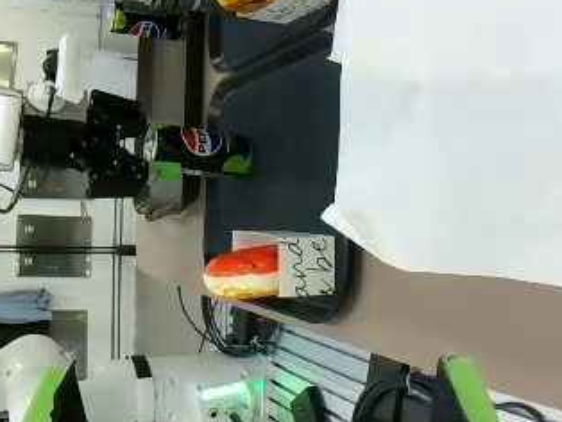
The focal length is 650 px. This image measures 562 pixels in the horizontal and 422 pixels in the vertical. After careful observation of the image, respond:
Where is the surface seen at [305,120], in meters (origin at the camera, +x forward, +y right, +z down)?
(0.607, 0.023, -0.084)

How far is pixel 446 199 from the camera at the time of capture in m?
0.413

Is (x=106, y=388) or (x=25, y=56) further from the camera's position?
(x=25, y=56)

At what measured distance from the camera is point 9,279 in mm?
4002

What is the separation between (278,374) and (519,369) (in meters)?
0.612

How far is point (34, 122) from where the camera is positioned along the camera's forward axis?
54.6cm

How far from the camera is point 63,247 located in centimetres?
415.4

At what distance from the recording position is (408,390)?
658 mm

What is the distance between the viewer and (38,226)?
408.2 centimetres

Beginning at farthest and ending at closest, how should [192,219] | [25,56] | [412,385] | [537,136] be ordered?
[25,56]
[192,219]
[412,385]
[537,136]

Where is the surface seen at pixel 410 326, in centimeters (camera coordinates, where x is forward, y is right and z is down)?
(47.8, 9.8, 8.6)

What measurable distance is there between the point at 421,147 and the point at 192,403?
731 mm

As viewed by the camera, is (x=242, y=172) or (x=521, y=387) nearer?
(x=521, y=387)

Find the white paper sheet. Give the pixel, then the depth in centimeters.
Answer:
(543, 20), 34.0 centimeters

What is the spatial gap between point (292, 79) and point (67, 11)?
12.967 ft

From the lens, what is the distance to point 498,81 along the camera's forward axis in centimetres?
37.5

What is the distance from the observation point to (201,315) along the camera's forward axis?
1150 mm

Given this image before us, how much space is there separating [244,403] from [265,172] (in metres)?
0.491
